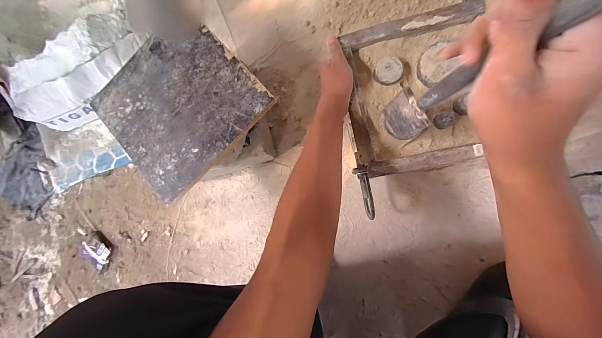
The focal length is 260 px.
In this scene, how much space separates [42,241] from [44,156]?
217 mm

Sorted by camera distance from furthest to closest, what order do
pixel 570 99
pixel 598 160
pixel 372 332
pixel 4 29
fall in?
1. pixel 4 29
2. pixel 372 332
3. pixel 598 160
4. pixel 570 99

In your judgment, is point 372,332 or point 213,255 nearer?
point 372,332

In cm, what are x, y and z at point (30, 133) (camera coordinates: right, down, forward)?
(-68.1, -9.0, 65.7)

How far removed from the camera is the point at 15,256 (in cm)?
65.6

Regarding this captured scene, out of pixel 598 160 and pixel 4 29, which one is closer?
pixel 598 160

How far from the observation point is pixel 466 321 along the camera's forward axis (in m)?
0.444

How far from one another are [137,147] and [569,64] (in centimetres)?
51.4

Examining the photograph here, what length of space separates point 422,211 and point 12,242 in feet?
3.258

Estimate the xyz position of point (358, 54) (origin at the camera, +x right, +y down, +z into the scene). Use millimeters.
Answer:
(99, -197, 449)

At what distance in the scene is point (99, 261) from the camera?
621mm

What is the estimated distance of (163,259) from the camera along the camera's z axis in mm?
615

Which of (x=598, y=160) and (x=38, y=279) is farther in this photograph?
(x=38, y=279)

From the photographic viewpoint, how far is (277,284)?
0.698 ft

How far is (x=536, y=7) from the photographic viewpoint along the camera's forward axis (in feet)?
0.443

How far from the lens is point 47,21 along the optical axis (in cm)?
65.1

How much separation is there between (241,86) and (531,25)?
354mm

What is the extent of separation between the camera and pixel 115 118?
45.1 cm

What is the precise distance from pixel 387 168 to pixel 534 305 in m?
0.234

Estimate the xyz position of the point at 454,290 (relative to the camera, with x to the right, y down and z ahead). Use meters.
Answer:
(0.300, 0.238, 0.511)

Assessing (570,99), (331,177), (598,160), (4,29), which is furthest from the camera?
(4,29)

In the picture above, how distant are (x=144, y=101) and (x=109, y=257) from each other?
42.2cm

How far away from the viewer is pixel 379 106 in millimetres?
444
